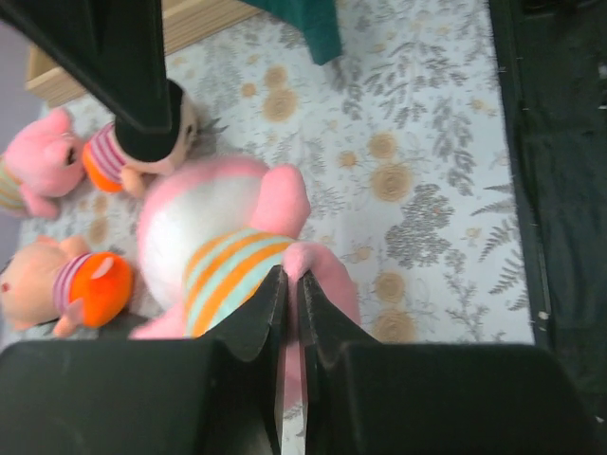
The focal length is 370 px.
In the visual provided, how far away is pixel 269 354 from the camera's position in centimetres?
8.0

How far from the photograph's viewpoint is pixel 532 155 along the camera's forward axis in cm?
33.5

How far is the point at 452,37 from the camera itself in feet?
1.266

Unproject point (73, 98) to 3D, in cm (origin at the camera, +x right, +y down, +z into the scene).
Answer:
(-37.3, -22.3, 61.7)

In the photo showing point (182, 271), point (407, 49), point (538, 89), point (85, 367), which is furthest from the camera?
point (407, 49)

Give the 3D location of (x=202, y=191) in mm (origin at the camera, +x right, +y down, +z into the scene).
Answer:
(-52, -22, 207)

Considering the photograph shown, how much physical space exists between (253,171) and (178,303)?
86mm

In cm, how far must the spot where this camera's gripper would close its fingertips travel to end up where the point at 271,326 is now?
6.1

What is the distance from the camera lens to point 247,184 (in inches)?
8.21

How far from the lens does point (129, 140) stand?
1.416 ft

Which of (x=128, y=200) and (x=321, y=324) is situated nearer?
(x=321, y=324)

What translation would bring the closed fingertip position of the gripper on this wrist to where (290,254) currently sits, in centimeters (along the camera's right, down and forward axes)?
(-0.1, -0.9, -1.0)

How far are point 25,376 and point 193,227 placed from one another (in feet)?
0.578

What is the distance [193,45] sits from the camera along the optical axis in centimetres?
53.5

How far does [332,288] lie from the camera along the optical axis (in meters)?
0.151

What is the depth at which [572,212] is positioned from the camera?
312 mm

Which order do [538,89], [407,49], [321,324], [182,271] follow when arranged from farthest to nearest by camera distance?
[407,49] → [538,89] → [182,271] → [321,324]

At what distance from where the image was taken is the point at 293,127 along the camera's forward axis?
438 mm

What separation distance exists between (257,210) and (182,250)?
0.154 ft

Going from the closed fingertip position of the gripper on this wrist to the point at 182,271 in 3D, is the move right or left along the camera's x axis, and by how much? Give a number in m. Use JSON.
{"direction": "left", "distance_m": 0.062}

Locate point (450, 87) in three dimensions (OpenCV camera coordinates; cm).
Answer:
(15.8, -14.6, 37.5)

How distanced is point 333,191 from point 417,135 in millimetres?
103

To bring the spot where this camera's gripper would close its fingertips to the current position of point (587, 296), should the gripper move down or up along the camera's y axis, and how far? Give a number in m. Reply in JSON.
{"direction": "down", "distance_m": 0.035}

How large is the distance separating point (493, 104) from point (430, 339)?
0.232 meters

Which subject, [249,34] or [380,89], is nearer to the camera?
[380,89]

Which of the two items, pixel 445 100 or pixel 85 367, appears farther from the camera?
pixel 445 100

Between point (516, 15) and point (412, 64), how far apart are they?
10.7 cm
